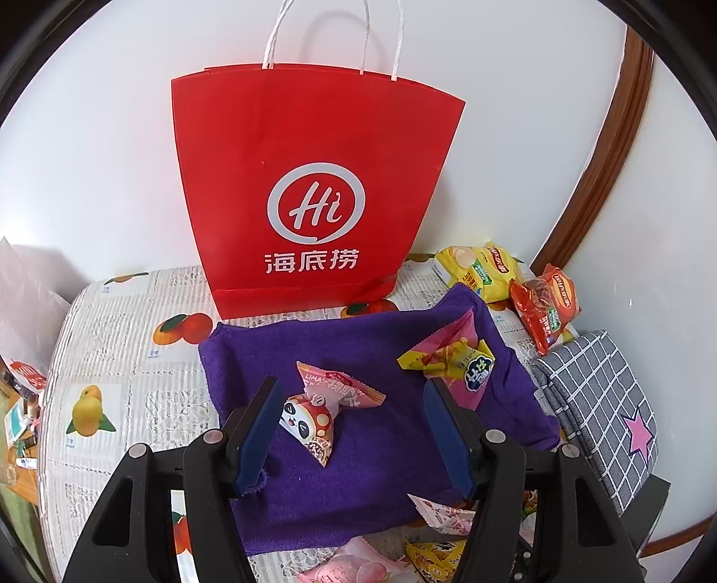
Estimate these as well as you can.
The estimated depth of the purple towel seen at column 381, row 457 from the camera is 23.3 centimeters.
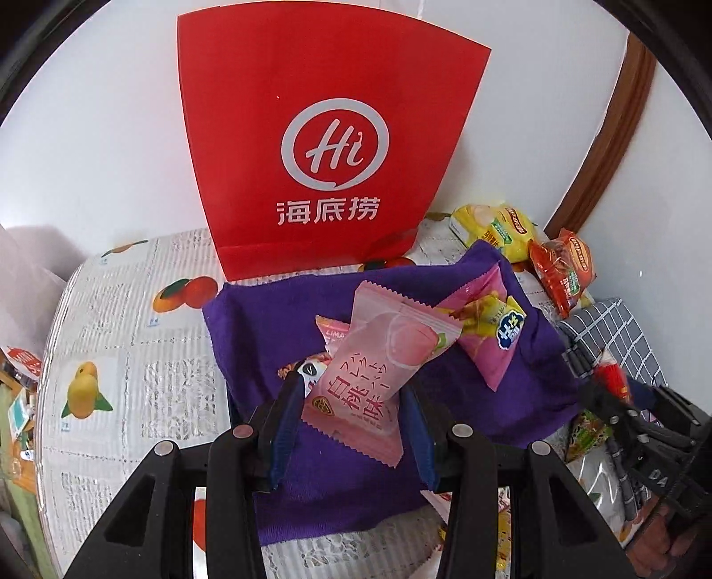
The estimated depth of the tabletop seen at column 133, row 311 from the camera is 24.1 centimeters.
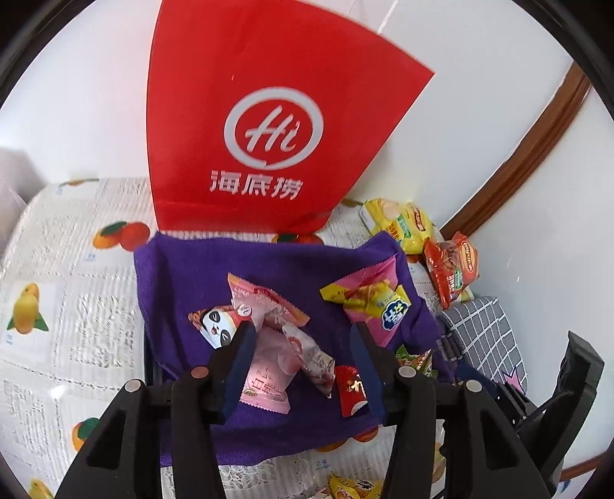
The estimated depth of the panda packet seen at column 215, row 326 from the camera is 17.8 centimeters.
